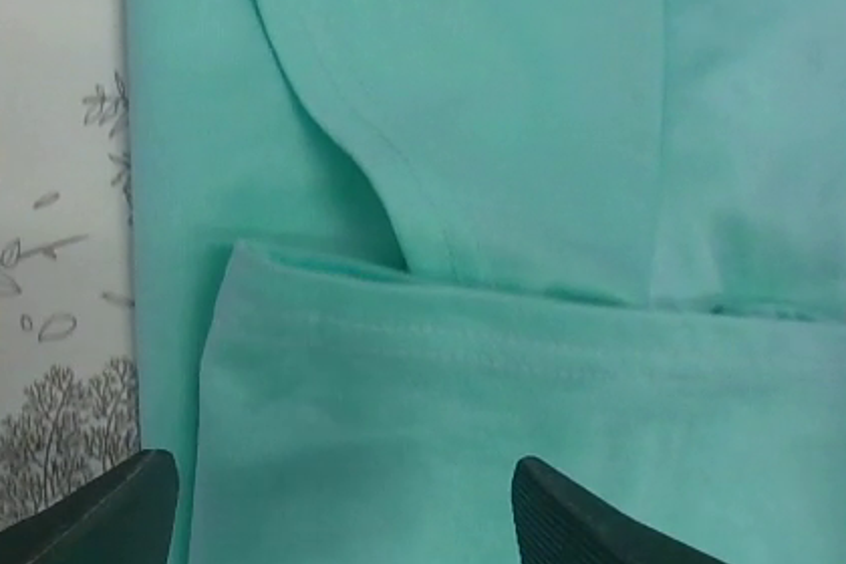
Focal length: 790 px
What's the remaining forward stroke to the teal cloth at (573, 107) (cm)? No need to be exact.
Approximately 10 centimeters.

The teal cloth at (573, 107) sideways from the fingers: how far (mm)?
Close to 60 millimeters to the right.

